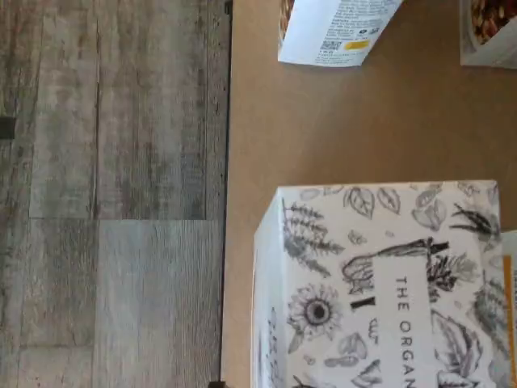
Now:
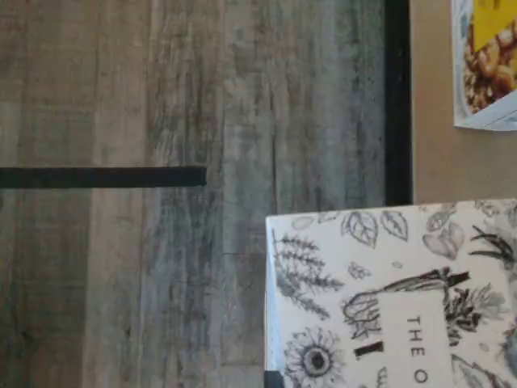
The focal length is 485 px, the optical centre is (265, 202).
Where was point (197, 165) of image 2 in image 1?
[5, 115]
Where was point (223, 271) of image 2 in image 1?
[28, 238]
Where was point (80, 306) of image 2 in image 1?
out of view
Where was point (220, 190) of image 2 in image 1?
[30, 144]
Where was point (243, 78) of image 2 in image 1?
[66, 17]
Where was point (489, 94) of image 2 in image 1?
[285, 7]
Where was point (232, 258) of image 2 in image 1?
[40, 223]
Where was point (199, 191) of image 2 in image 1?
[6, 145]
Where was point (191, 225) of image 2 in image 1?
out of view
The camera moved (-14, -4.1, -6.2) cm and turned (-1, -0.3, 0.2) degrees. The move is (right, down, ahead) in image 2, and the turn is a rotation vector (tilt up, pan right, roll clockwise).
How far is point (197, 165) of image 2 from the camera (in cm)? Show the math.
In image 1: (5, 115)
Lens distortion: small
Corrected for the turn = (5, 115) rotated by (1, 0.3, -0.2) degrees = (7, 107)
Disparity in x = 7 − 197 = -190 px
Pixels from centre = 7 − 265 = -258 px
Depth = (focal length × move right − pixels from centre × move ahead) ÷ disparity = (485 × (-14) − (-258) × (-6.2)) ÷ (-190) = (-6790 − 1599.6) ÷ (-190) = -8389.6 ÷ (-190) = 44.2 cm
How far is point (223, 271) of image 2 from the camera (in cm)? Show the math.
In image 1: (28, 238)
Lens distortion: small
Corrected for the turn = (28, 238) rotated by (1, 0.3, -0.2) degrees = (32, 230)
Disparity in x = 32 − 223 = -191 px
Pixels from centre = 32 − 265 = -233 px
Depth = (focal length × move right − pixels from centre × move ahead) ÷ disparity = (485 × (-14) − (-233) × (-6.2)) ÷ (-191) = (-6790 − 1444.6) ÷ (-191) = -8234.6 ÷ (-191) = 43.1 cm
